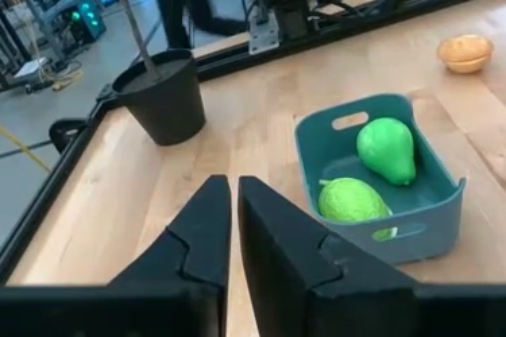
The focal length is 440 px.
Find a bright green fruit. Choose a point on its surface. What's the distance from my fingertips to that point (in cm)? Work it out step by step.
Where the fingertips would meet: pixel (236, 199), depth: about 11.0 cm
Bright green fruit: pixel (386, 144), depth: about 37.3 cm
Ahead = object depth - fingertip depth = 37.3 - 11.0 = 26.3 cm
Right of the fingertips: about 15.3 cm
Down from the fingertips: about 0.0 cm
Straight-line distance = sqrt(ahead^2 + right^2 + down^2) = sqrt(26.3^2 + 15.3^2 + 0.0^2) = 30.4 cm
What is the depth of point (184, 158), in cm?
56.8
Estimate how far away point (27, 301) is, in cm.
3.6
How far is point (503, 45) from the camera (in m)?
0.51
